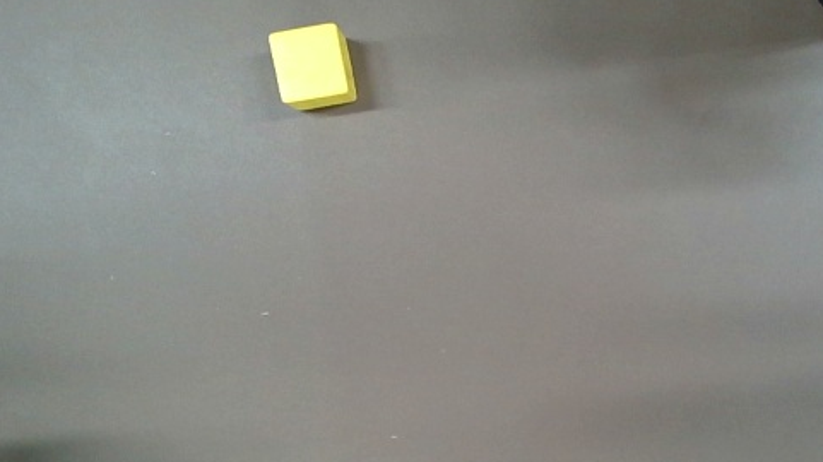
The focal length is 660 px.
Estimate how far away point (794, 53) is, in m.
0.52
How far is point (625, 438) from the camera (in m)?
0.58
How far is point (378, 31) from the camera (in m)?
0.52
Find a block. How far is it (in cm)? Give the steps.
Location: (310, 65)
Edges: (305, 26), (320, 108)
Size in the image = √((320 - 305)² + (108 - 26)²) = 83 px
True size ≈ 5.7 cm
Distance = focal length · true size / size in the image = 660 · 5.7 / 83 = 45.3 cm
